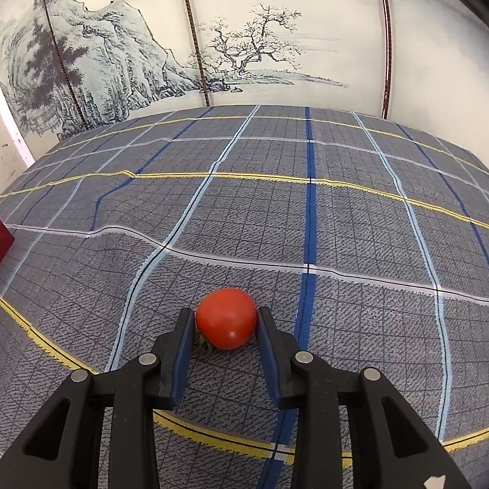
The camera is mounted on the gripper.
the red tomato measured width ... 0.030m
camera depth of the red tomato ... 0.103m
